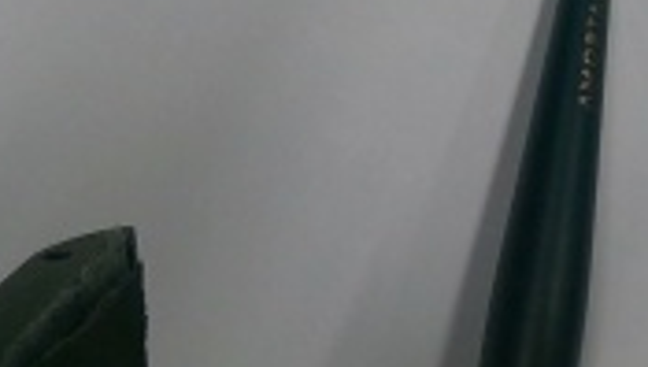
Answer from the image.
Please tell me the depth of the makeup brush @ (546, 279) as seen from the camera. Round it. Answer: Depth: 14 cm.
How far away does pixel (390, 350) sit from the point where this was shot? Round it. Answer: Maybe 15 cm.
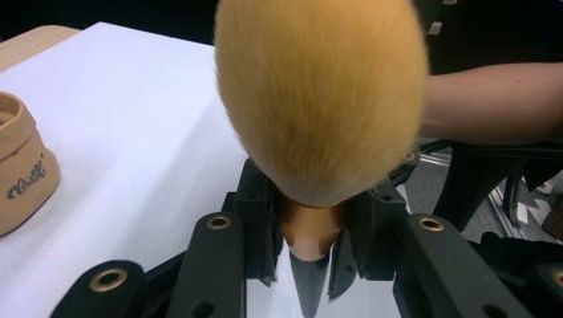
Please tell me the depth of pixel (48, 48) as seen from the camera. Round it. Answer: Depth: 41 cm.
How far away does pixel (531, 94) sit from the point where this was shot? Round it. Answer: Maybe 25 cm.
